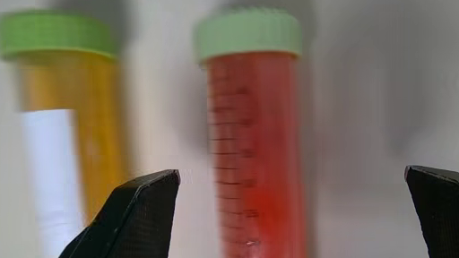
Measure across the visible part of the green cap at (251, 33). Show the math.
Actual size ≈ 3.2 cm
Edges: (195, 37), (300, 30)
Size in pixels = √((300 - 195)² + (37 - 30)²) = 105 px
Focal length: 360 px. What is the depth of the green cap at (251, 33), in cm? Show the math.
Depth = focal length × actual size / size in pixels = 360 × 3.2 / 105 = 11.0 cm
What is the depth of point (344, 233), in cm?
12.8
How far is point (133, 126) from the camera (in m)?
0.130
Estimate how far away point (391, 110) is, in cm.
12.3
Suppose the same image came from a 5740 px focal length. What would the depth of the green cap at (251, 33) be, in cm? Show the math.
Depth = focal length × actual size / size in pixels = 5740 × 3.2 / 105 = 174.9 cm
